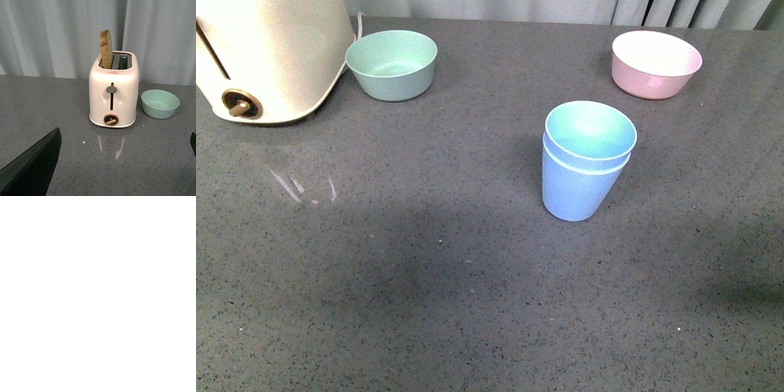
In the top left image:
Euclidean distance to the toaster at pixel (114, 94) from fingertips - 28 centimeters
